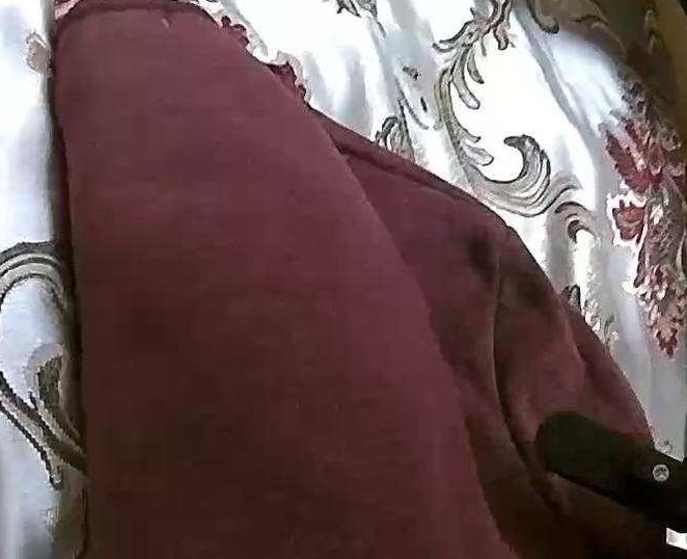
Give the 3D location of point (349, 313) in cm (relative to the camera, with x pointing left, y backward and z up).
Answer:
(-0.1, -17.2, -0.7)

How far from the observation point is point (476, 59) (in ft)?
1.355

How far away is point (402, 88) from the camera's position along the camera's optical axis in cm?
36.4

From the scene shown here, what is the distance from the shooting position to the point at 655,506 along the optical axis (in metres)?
0.205

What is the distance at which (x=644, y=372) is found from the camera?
1.395 feet

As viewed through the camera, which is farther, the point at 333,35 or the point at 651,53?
the point at 651,53

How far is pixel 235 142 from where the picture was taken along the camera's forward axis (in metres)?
0.194

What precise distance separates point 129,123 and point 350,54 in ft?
0.535

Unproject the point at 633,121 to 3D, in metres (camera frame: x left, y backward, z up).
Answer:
(-0.180, -0.455, 0.104)

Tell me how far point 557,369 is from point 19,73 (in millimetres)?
194

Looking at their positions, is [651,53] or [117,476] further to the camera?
[651,53]

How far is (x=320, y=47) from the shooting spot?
32.5 cm

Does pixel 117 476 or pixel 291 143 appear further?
pixel 291 143

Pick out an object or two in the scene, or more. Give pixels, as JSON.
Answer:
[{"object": "maroon garment", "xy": [276, 375]}]

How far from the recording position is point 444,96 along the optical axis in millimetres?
393

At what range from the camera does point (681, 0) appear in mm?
422

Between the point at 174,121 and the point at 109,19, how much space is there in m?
0.049

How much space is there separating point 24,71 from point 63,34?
18mm
